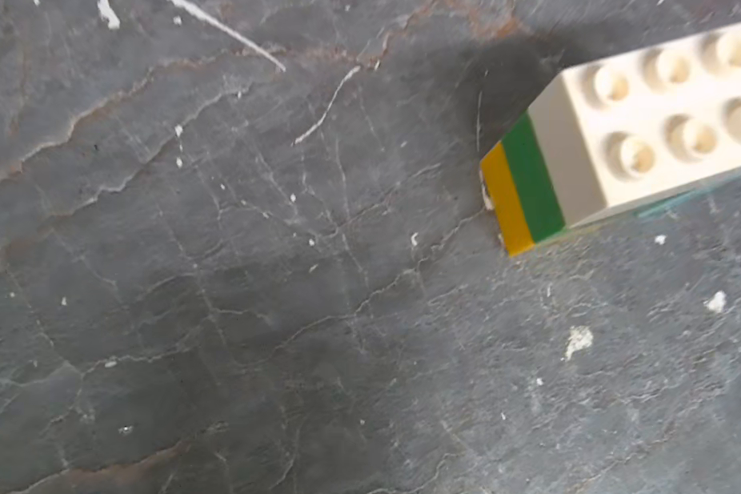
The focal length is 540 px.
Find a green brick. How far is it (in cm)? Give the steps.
Pixel: (525, 160)
Edge pixels: (514, 124), (550, 236)
Span in the image = √((550 − 514)² + (236 − 124)²) = 118 px
Real span ≈ 3.1 cm
Distance = focal length × real span / span in the image = 540 × 3.1 / 118 = 14.2 cm
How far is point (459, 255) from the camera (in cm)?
17.5
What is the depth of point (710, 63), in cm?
12.4
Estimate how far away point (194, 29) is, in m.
0.175
